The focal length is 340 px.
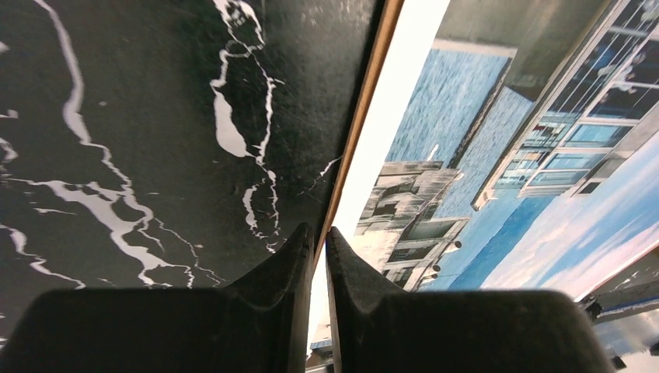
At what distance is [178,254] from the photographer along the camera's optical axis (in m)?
0.155

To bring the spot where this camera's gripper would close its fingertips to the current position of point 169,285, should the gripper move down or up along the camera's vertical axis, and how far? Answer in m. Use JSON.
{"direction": "down", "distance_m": 0.031}

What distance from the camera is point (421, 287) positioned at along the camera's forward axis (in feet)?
0.762

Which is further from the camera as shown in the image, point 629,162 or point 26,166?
point 629,162

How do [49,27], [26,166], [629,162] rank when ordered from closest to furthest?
1. [49,27]
2. [26,166]
3. [629,162]

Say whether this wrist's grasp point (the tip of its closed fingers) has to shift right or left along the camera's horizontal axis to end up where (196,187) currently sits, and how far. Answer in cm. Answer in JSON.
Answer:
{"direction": "left", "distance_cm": 4.6}

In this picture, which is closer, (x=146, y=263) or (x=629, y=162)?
(x=146, y=263)

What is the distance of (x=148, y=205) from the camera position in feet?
0.423

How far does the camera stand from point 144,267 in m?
0.156

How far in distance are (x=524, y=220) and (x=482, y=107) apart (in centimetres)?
10.4

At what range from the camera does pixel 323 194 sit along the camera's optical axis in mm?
148

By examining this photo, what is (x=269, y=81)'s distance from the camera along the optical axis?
10.4 cm

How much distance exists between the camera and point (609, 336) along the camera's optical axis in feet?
1.862

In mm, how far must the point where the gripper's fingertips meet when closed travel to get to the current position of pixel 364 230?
29

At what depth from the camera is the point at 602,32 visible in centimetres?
11.5

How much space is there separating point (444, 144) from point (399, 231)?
56 mm

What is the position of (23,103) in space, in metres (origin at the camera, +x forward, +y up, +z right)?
(0.092, 0.024, -0.083)

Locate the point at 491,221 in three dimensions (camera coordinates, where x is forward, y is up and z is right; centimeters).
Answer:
(19.0, -1.8, 9.6)

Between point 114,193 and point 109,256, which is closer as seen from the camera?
point 114,193

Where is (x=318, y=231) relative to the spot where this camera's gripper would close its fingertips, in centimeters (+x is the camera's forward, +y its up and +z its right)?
(1.7, -0.3, 0.0)

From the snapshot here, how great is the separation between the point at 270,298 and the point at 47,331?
43mm

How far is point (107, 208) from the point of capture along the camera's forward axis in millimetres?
126

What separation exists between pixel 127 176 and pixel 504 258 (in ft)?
0.754

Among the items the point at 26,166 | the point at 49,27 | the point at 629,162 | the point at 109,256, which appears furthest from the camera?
the point at 629,162

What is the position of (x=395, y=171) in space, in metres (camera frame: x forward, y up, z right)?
(0.141, 0.008, 0.031)

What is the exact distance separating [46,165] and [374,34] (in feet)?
0.367

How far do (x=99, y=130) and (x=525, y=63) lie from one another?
0.144 m
